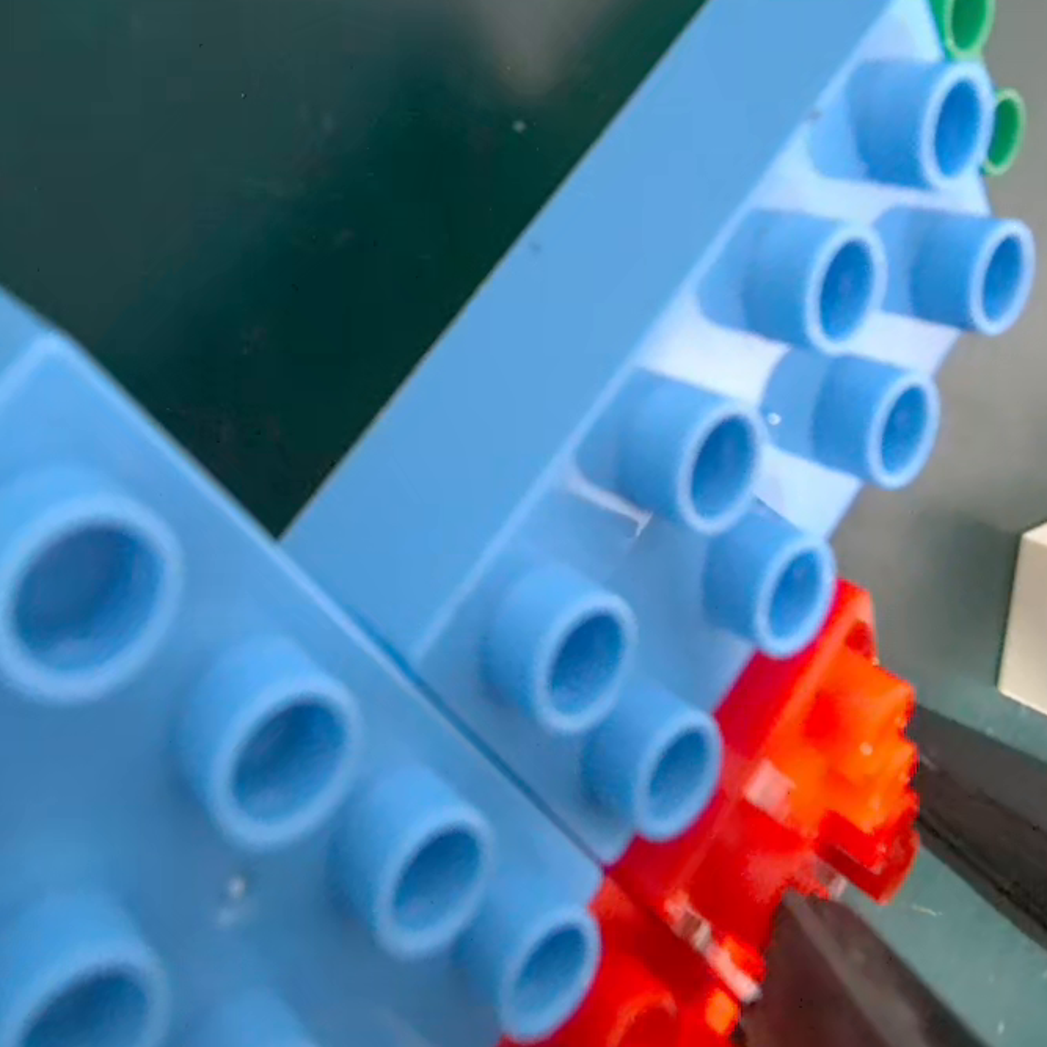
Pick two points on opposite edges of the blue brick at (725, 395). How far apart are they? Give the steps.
Actual span ~ 3.8 cm
Edges: (522, 234), (854, 497)
Span in the image = sqrt((854 - 522)**2 + (497 - 234)**2) = 424 px
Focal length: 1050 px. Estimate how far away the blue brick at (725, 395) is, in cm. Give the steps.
Distance from the camera = focal length * actual span / span in the image = 1050 * 3.8 / 424 = 9.4 cm
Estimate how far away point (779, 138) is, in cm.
8.6
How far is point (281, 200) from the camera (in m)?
0.096
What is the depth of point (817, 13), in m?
0.094
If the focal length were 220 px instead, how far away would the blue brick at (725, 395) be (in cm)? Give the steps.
Distance from the camera = focal length * actual span / span in the image = 220 * 3.8 / 424 = 2.0 cm
